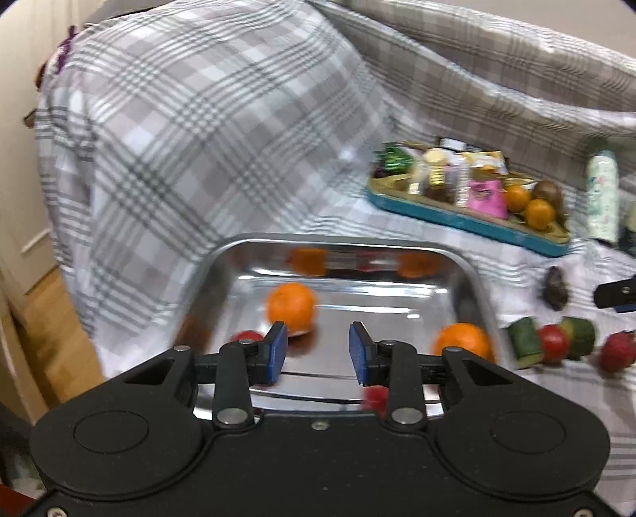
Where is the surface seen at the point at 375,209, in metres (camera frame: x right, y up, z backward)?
(0.071, 0.064, -0.379)

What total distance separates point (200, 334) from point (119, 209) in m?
0.13

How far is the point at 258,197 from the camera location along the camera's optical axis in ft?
1.08

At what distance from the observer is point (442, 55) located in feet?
1.33

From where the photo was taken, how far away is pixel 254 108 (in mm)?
299

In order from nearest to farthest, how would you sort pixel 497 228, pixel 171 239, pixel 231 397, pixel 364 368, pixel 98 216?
1. pixel 231 397
2. pixel 364 368
3. pixel 98 216
4. pixel 171 239
5. pixel 497 228

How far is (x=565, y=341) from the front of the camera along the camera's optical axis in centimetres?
18.4

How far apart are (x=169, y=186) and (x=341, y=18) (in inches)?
17.09

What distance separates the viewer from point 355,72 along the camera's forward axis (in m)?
0.43

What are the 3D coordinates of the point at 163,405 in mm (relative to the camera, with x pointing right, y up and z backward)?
(-38, -36, -58)

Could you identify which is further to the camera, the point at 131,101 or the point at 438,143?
the point at 438,143

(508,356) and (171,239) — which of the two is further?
(171,239)

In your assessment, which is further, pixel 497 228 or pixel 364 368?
pixel 497 228

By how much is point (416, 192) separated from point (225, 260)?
0.25 m

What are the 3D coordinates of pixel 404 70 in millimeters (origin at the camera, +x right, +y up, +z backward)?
(145, 329, -427)

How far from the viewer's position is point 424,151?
1.438 ft

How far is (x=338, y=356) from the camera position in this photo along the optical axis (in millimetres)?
221

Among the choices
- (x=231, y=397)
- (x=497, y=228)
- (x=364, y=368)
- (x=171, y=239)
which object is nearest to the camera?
(x=231, y=397)

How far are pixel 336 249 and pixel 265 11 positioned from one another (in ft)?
1.34

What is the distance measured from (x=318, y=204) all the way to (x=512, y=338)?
0.901ft

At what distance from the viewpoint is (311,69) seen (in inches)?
14.19

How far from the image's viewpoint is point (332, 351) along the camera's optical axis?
224 mm

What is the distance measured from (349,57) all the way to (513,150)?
1.115ft
